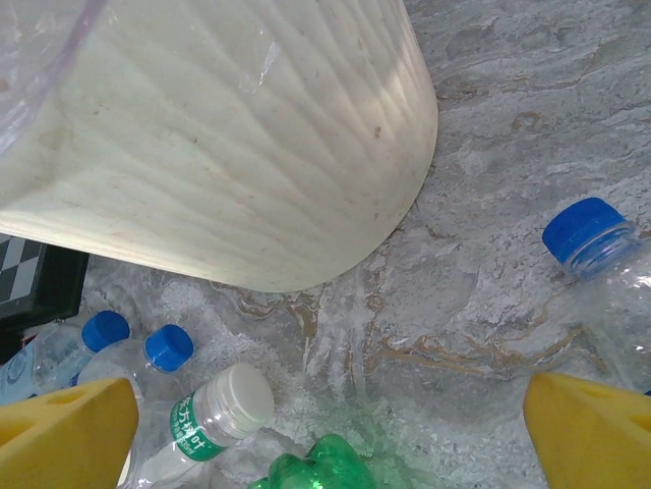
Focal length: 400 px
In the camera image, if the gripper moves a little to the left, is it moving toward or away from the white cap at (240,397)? toward
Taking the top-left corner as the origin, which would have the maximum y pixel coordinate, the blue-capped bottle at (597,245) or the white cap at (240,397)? the white cap
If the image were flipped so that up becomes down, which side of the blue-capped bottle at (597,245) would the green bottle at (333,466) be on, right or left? left
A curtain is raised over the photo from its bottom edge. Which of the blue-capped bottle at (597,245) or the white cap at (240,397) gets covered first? the white cap
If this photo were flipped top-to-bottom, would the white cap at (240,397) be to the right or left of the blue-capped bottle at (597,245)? left
